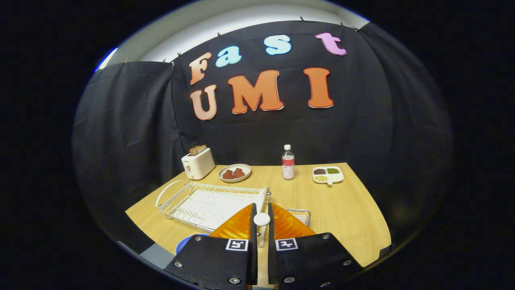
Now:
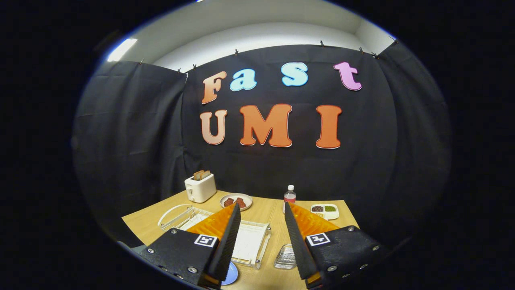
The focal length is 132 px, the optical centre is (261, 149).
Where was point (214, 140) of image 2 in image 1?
[207, 115]
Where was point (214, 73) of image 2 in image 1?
[199, 56]
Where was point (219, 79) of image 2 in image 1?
[204, 60]
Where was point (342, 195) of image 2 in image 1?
[344, 157]
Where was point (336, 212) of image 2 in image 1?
[340, 174]
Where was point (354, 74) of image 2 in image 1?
[337, 42]
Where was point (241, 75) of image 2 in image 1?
[226, 52]
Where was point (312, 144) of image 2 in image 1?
[304, 105]
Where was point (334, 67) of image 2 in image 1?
[316, 36]
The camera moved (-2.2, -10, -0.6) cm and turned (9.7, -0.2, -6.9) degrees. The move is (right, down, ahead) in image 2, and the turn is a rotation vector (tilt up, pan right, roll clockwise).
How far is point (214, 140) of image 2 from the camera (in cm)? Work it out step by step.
Match in image 1: (207, 115)
Lens distortion: too large to triangulate
Depth by eye ≈ 96.7 cm
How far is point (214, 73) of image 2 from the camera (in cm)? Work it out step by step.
Match in image 1: (199, 56)
Lens distortion: too large to triangulate
Depth by eye ≈ 92.7 cm
